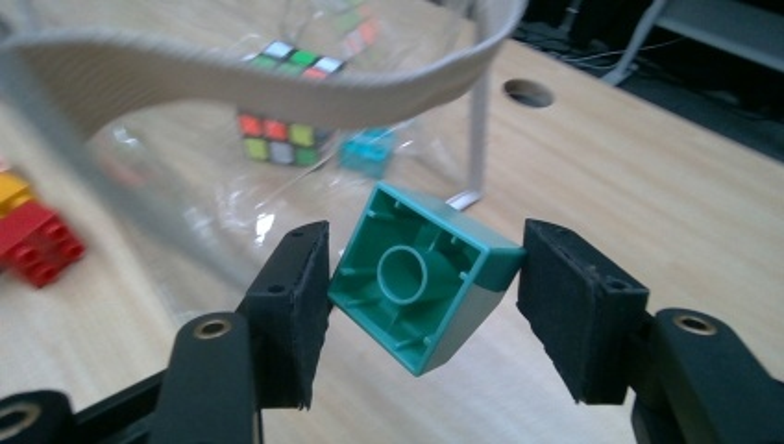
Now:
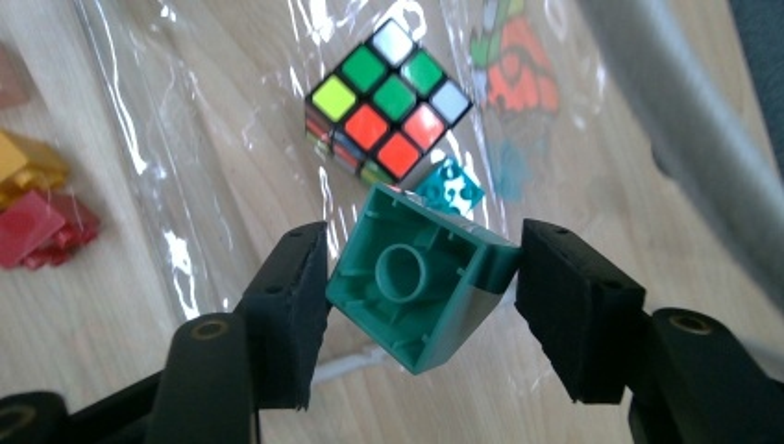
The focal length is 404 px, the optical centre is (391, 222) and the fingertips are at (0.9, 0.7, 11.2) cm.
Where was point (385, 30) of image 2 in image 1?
[272, 47]
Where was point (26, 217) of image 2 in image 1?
[20, 216]
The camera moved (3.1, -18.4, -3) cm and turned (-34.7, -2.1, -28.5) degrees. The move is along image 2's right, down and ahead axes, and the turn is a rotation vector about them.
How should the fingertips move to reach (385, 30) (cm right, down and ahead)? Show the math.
Same point in image 1: (272, 47)
Lens distortion: small
Without the rotation = (272, 47) rotated by (34.7, 2.1, 28.5) degrees = (468, -493)
Parallax in y = -493 - 30 = -523 px
Pixels from centre = -493 - 222 = -715 px
Depth = (focal length * move down - pixels from centre * move ahead) / parallax = (404 * (-18.4) - (-715) * (-3)) / (-523) = (-7433.6 - 2145) / (-523) = -9578.6 / (-523) = 18.3 cm
Right of the camera = (x - centre x) * depth / focal length = (385 - 391) * 18.3 / 404 = -0.3 cm
Down from the camera = (y - centre y) * depth / focal length = (30 - 222) * 18.3 / 404 = -8.7 cm
From the fingertips = (right, down, depth) - fingertips = (-0.3, -8.7, 18.3) - (0.9, 0.7, 11.2) = (-1.2, -9.4, 7.1) cm
Between the fingers? no
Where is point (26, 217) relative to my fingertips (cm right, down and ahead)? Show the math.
Same point in image 1: (20, 216)
Lens distortion: small
Without the rotation = (20, 216) rotated by (34.7, 2.1, 28.5) degrees = (37, -324)
Parallax in y = -324 - 217 = -541 px
Pixels from centre = -324 - 222 = -546 px
Depth = (focal length * move down - pixels from centre * move ahead) / parallax = (404 * (-18.4) - (-546) * (-3)) / (-541) = (-7433.6 - 1638) / (-541) = -9071.6 / (-541) = 16.8 cm
Right of the camera = (x - centre x) * depth / focal length = (26 - 391) * 16.8 / 404 = -15.2 cm
Down from the camera = (y - centre y) * depth / focal length = (217 - 222) * 16.8 / 404 = -0.2 cm
From the fingertips = (right, down, depth) - fingertips = (-15.2, -0.2, 16.8) - (0.9, 0.7, 11.2) = (-16.1, -0.9, 5.6) cm
Between the fingers? no
